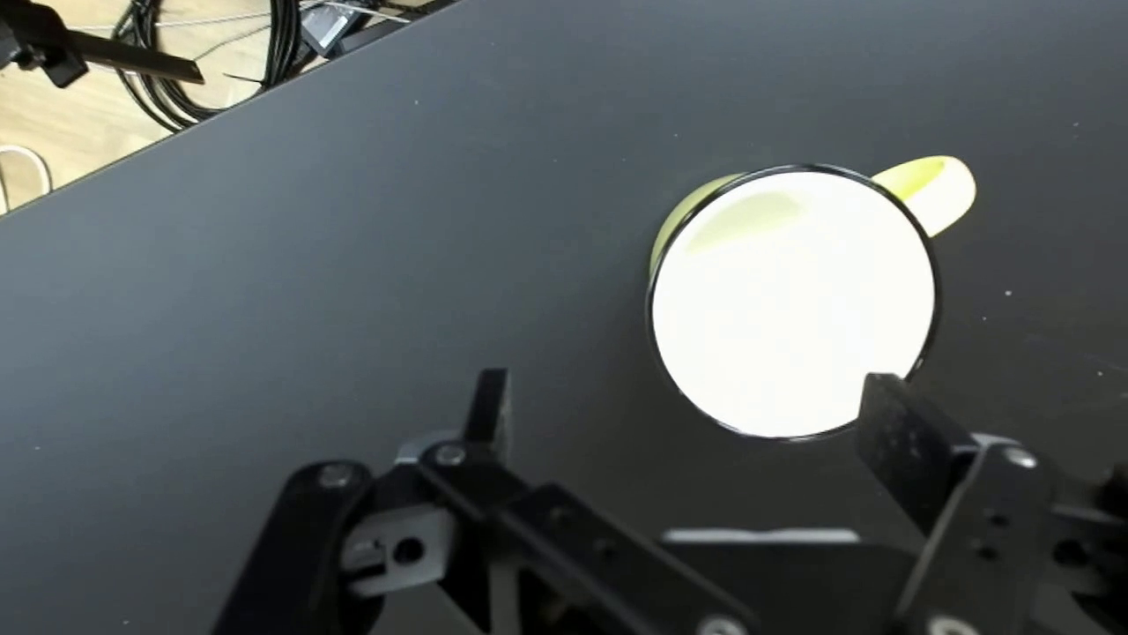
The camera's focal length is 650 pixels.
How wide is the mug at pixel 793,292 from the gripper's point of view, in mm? approx. 96 mm
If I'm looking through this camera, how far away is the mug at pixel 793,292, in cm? approx. 21.8 cm
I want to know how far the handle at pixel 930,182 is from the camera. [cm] approx. 22.3 cm
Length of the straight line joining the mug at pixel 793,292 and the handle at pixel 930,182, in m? approx. 0.062 m
